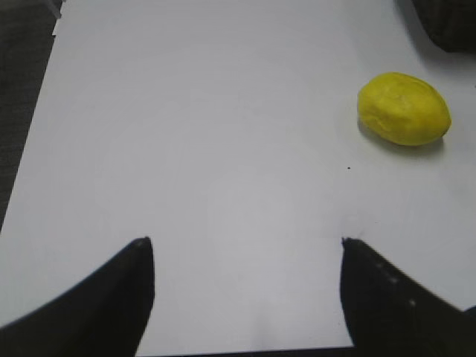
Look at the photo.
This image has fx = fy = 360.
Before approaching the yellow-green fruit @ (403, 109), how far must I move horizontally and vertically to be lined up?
Right: 144 mm, then up: 6 mm.
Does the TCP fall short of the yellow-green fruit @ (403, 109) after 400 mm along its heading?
No.
